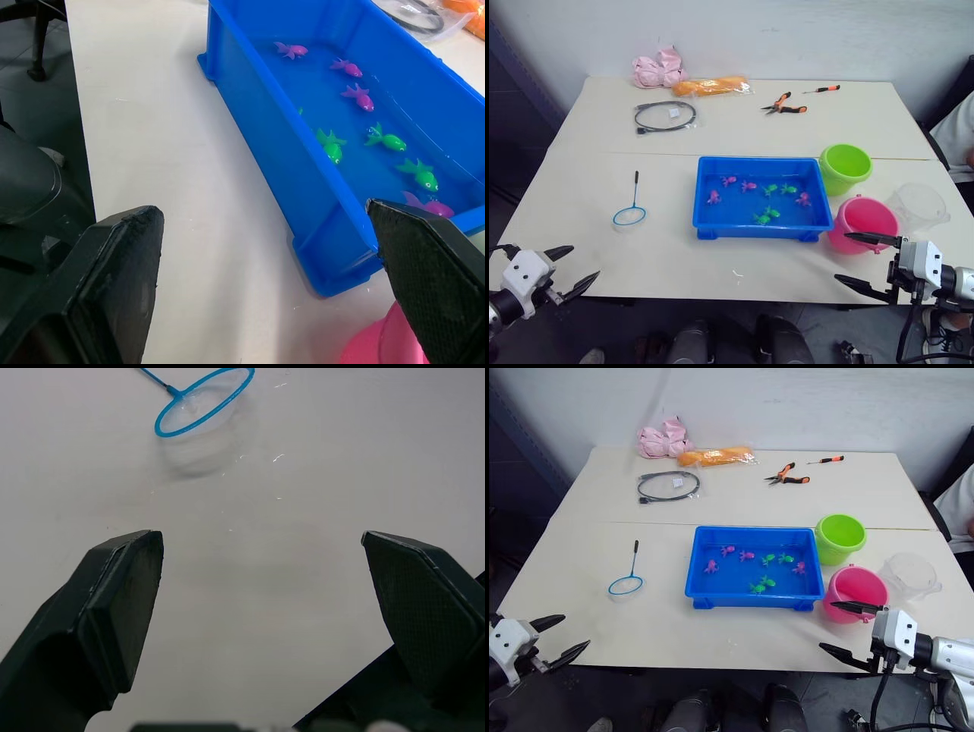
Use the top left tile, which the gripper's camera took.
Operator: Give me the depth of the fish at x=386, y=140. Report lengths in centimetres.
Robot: Depth: 30.5 centimetres.
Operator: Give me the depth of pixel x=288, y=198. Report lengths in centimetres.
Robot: Depth: 22.6 centimetres.
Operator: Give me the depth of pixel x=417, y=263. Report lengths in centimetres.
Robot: Depth: 7.2 centimetres.
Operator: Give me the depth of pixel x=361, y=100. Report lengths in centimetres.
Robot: Depth: 33.5 centimetres.
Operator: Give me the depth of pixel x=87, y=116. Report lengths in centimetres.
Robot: Depth: 26.3 centimetres.
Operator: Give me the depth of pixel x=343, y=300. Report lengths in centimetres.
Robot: Depth: 20.8 centimetres.
